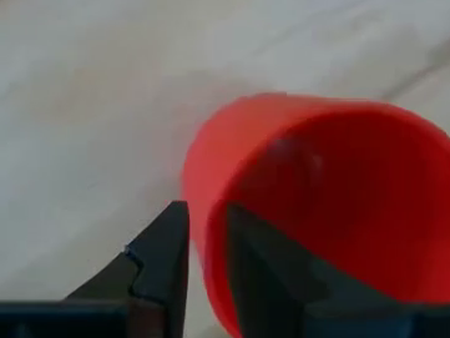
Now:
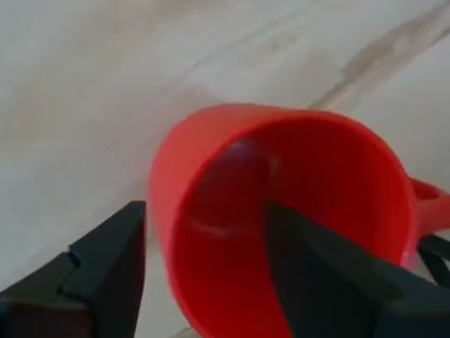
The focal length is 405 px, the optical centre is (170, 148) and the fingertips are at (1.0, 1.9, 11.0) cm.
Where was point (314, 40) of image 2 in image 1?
[400, 21]
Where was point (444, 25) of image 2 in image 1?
out of view
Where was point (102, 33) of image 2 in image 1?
out of view
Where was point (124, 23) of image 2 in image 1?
out of view
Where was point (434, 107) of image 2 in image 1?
out of view
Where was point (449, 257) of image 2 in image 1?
out of view
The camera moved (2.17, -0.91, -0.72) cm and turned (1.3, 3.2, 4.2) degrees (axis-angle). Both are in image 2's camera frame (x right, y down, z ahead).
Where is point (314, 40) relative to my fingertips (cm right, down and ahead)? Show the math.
In image 1: (400, 21)
Lens distortion: small
With the camera's turn undone = (400, 21) rotated by (-1.3, -3.2, -4.2) degrees = (360, 19)
Disparity in x = 360 - 314 = 46 px
Pixels from centre = 360 - 170 = 190 px
Depth = (focal length * move right - pixels from centre * move ahead) / disparity = (405 * 2.17 - 190 * (-0.72)) / 46 = (878.85 - (-136.8)) / 46 = 1015.65 / 46 = 22.1 cm
Right of the camera = (x - centre x) * depth / focal length = (314 - 170) * 22.1 / 405 = 7.9 cm
Down from the camera = (y - centre y) * depth / focal length = (40 - 148) * 22.1 / 405 = -5.9 cm
Offset = (right, down, depth) - fingertips = (7.9, -5.9, 22.1) - (1.0, 1.9, 11.0) = (6.9, -7.8, 11.1) cm
Between the fingers? no
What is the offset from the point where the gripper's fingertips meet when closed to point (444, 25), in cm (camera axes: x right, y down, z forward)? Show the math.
In image 1: out of view, so can't triangulate
Depth: about 22.6 cm
Right of the camera: about 15.5 cm
Down from the camera: about -7.0 cm
Offset = (right, down, depth) - fingertips = (15.5, -7.0, 22.6) - (1.0, 1.9, 11.0) = (14.5, -8.9, 11.6) cm
Between the fingers? no
